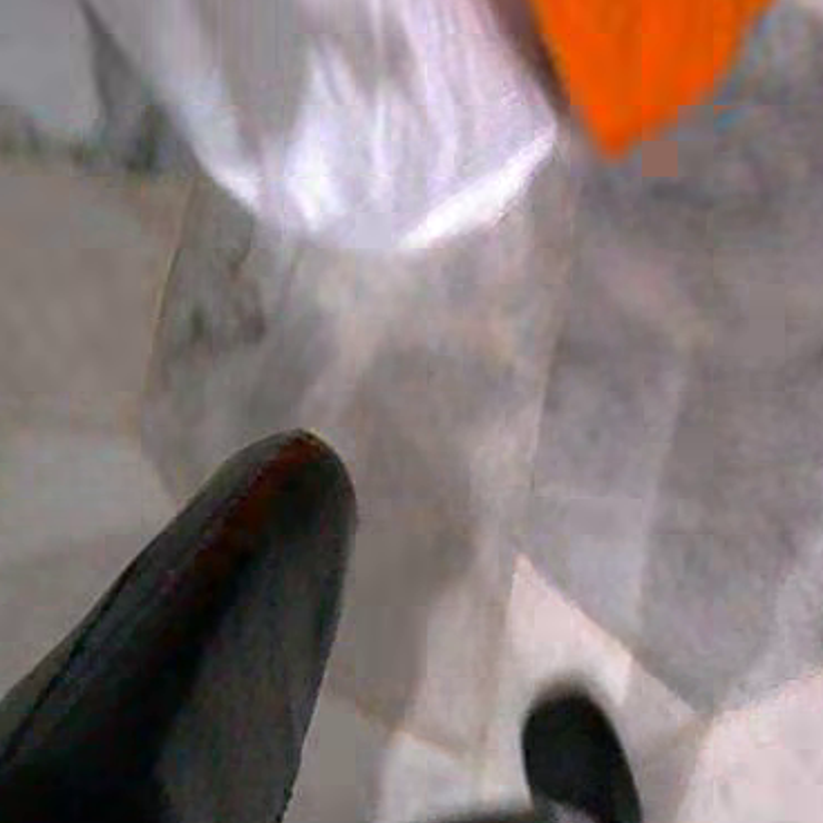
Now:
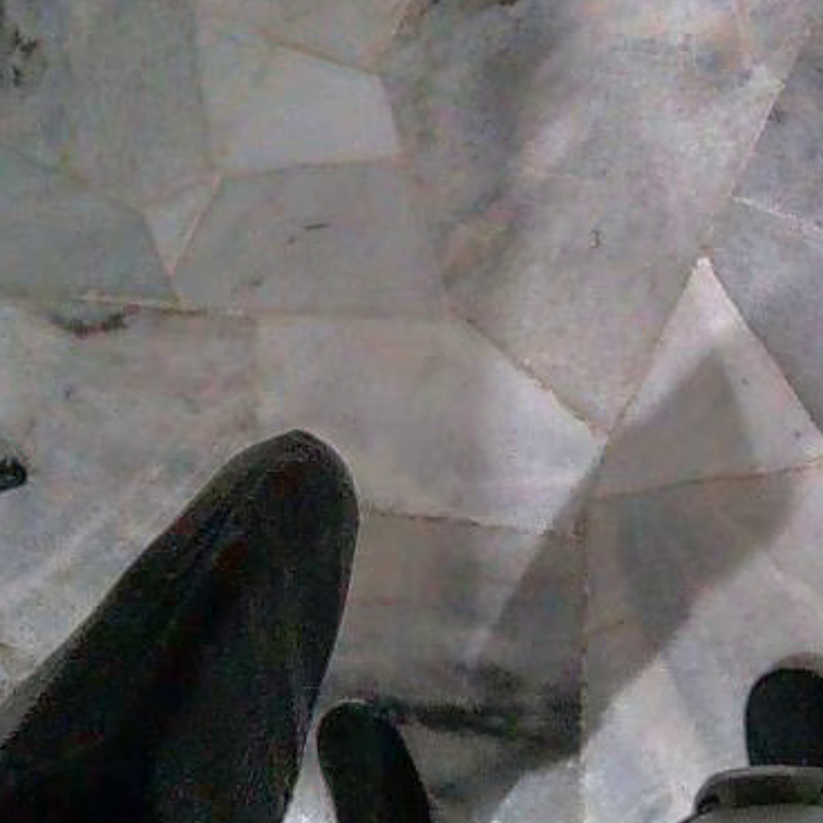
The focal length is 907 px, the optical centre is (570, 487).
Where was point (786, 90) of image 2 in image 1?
[553, 378]
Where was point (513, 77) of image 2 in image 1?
[278, 414]
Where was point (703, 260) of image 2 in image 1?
[519, 556]
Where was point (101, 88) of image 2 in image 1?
out of view
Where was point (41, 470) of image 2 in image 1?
out of view
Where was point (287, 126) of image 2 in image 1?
[42, 509]
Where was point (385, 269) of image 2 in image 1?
hidden
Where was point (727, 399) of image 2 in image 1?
[580, 692]
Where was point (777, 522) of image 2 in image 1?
[663, 804]
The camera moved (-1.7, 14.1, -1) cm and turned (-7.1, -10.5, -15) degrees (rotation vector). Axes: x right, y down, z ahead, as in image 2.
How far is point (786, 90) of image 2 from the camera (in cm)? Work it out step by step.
In image 1: (553, 378)
Lens distortion: small
Without the rotation = (553, 378) rotated by (7.1, 10.5, 15) degrees = (766, 281)
Parallax in y = 281 − 90 = 191 px
Pixels from centre = 281 − 487 = -206 px
Depth = (focal length × move down − pixels from centre × move ahead) / parallax = (907 × 14.1 − (-206) × (-1)) / 191 = (12788.7 − 206) / 191 = 12582.7 / 191 = 65.9 cm
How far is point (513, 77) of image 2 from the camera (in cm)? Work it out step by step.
In image 1: (278, 414)
Lens distortion: small
Without the rotation = (278, 414) rotated by (7.1, 10.5, 15) degrees = (490, 254)
Parallax in y = 254 − 77 = 177 px
Pixels from centre = 254 − 487 = -233 px
Depth = (focal length × move down − pixels from centre × move ahead) / parallax = (907 × 14.1 − (-233) × (-1)) / 177 = (12788.7 − 233) / 177 = 12555.7 / 177 = 70.9 cm
